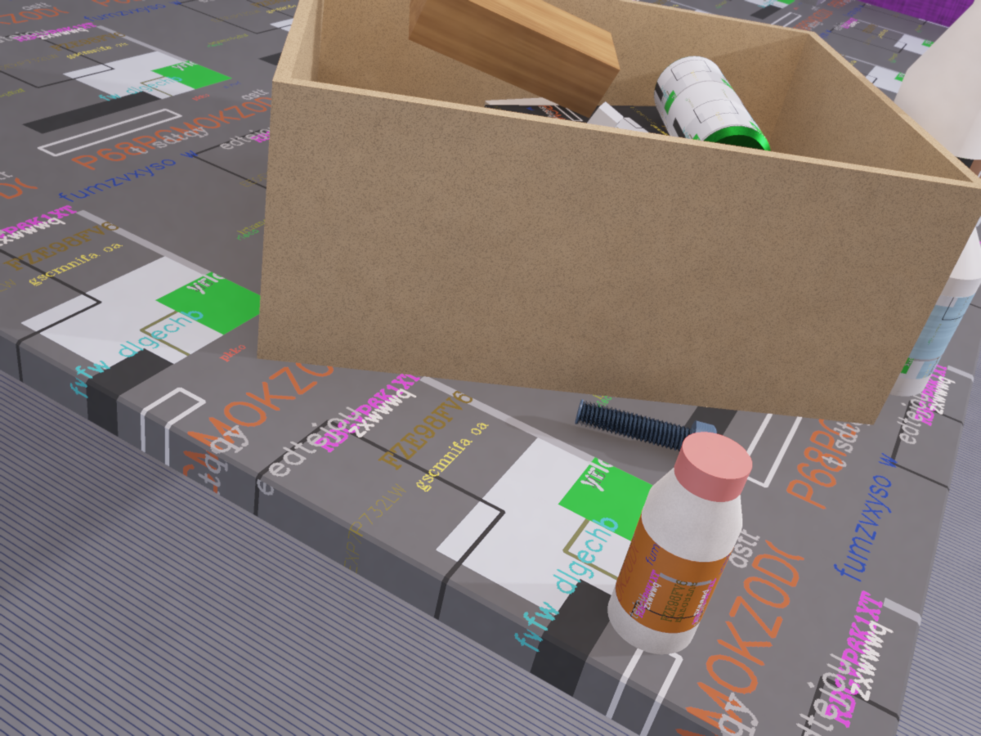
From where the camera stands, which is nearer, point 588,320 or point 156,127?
point 588,320

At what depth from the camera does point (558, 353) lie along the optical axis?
1.954ft

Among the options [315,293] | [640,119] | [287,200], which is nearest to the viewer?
[287,200]

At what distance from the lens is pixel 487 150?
1.695 feet

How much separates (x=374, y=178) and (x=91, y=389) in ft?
0.641

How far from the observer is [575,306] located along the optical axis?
57.7cm

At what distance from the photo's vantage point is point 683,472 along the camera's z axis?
0.409m

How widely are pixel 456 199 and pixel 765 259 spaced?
0.603 ft

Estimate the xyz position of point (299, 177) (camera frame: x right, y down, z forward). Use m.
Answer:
(-0.101, -0.101, 0.518)

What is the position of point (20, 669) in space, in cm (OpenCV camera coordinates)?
(-53.9, 34.5, 112.0)

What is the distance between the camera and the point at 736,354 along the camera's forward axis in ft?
1.985

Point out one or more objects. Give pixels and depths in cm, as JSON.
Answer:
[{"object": "bottle", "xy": [681, 545], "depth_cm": 41.5}, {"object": "cube", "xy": [606, 116], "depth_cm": 68.3}]

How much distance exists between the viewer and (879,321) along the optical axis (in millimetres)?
598

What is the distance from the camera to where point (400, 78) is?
786 mm

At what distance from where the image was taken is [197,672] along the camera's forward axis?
115.9 cm

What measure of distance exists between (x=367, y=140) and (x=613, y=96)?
0.357m

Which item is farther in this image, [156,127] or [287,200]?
[156,127]

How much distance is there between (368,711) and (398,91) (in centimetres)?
73.3
